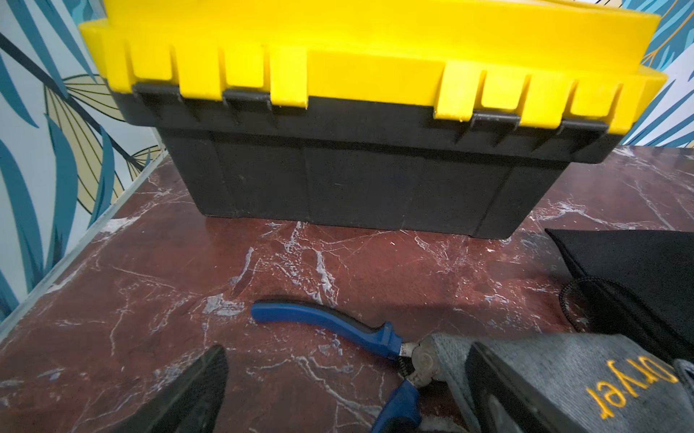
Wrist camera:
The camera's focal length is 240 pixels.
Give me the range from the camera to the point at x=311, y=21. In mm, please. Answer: 135
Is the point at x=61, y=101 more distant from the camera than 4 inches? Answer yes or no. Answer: yes
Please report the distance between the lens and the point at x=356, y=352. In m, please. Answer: 0.176
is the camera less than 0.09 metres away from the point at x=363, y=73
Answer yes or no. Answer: no
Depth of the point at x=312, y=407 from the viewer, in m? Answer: 0.153
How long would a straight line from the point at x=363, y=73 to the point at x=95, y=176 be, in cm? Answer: 36.3
